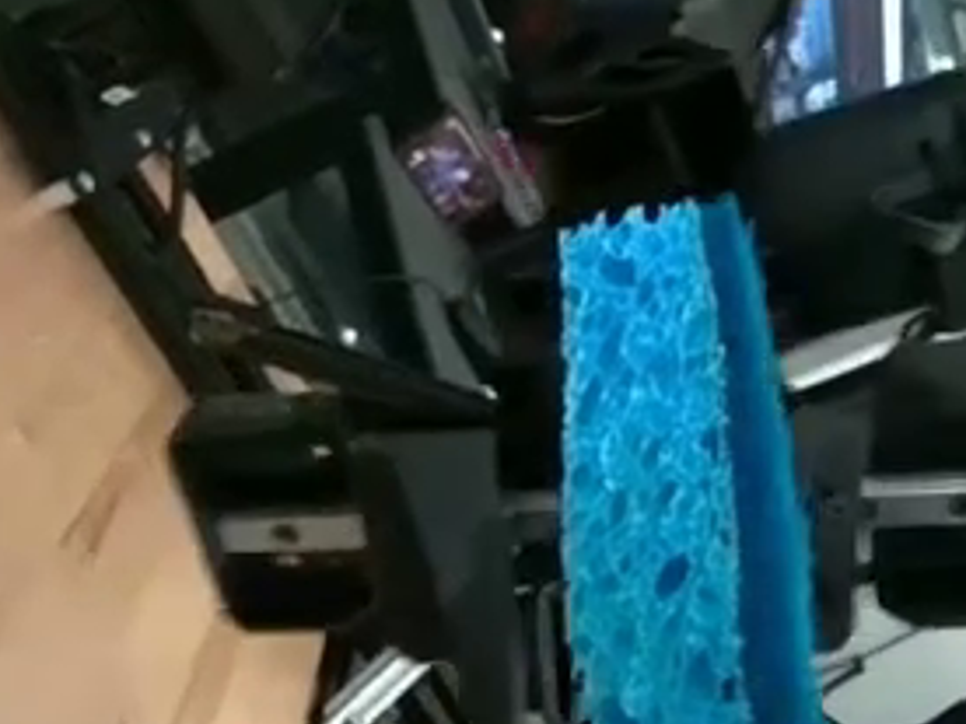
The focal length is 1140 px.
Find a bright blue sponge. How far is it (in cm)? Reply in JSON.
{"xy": [687, 529], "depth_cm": 8.4}
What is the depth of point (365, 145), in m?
1.260
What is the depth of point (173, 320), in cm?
66.9
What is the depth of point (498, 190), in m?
1.346
